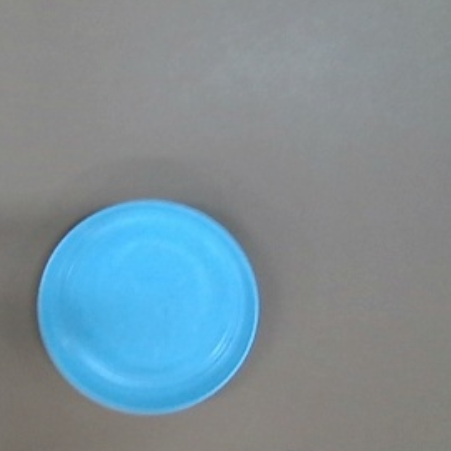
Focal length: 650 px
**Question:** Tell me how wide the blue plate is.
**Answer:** 198 millimeters

